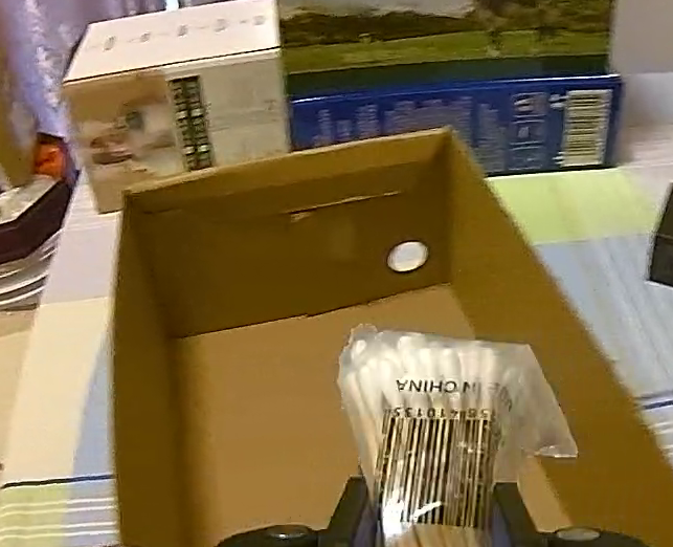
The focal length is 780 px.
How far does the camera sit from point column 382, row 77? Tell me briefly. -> The distance from the camera to point column 382, row 77 is 610 mm.
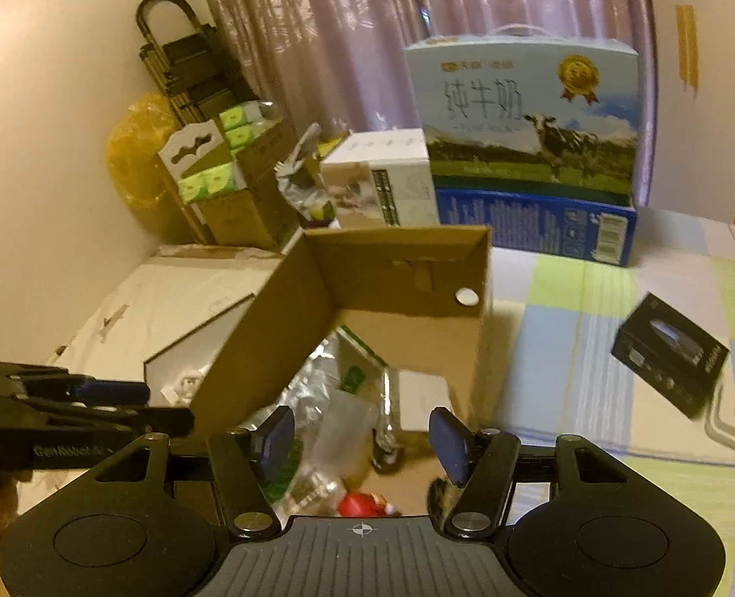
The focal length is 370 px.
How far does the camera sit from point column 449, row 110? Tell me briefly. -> The distance from the camera to point column 449, row 110 is 404 mm.
